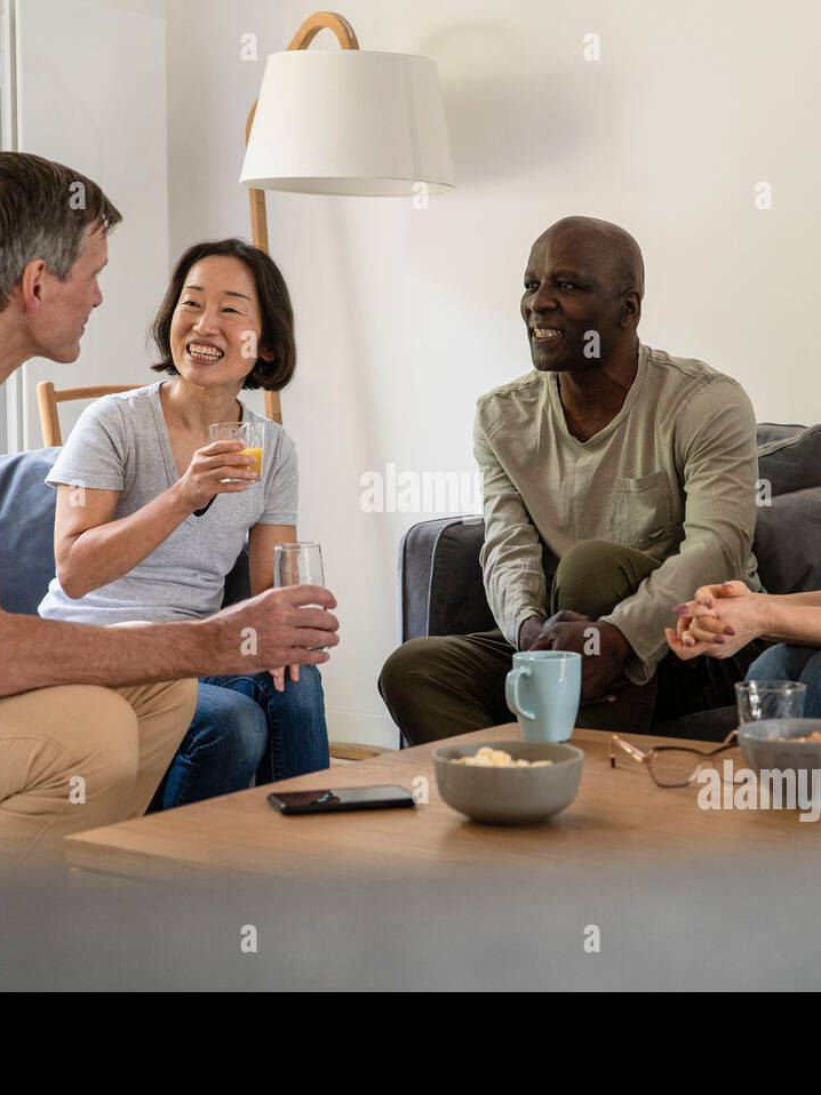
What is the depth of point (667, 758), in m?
1.615
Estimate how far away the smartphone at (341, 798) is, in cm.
141.7
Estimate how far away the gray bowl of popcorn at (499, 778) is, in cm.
133.4
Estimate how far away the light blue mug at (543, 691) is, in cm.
164.0
